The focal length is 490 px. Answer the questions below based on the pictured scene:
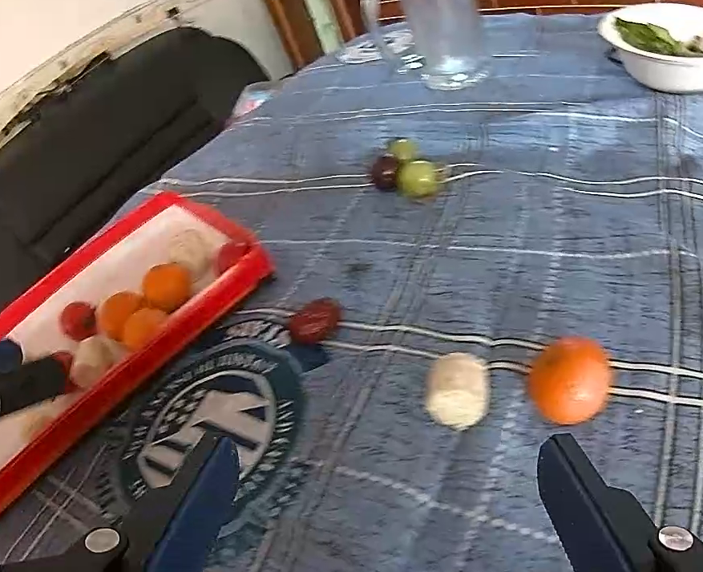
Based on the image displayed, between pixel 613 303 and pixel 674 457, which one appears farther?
pixel 613 303

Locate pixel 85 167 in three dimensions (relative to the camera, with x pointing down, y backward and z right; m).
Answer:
(-0.290, -1.044, -0.644)

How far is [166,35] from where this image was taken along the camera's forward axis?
4.051 feet

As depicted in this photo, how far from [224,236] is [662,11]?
47.7cm

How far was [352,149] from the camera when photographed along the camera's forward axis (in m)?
0.425

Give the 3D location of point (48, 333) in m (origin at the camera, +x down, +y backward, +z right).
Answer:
(0.038, -0.371, -0.265)

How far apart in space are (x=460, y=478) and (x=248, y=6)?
1863mm

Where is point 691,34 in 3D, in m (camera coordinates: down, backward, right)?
(-0.257, -0.356, 0.329)

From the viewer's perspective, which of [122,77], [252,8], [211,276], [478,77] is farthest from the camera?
[252,8]

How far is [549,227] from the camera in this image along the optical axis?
277 mm

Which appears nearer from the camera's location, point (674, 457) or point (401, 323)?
point (674, 457)

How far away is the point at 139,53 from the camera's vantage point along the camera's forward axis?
1.187m

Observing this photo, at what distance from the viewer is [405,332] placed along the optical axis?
0.840 feet

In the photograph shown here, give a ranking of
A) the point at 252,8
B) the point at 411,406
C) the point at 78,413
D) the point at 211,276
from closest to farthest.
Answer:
the point at 411,406
the point at 78,413
the point at 211,276
the point at 252,8

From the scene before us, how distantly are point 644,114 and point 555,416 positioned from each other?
257 mm

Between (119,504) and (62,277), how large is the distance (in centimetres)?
26.0

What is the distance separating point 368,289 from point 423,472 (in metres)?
0.125

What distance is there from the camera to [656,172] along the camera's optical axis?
279mm

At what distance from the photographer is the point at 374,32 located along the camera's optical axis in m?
0.455

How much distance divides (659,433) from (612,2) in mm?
1078

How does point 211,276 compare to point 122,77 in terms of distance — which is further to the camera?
point 122,77

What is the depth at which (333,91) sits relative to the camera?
576mm

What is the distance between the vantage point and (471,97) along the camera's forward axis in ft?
1.487
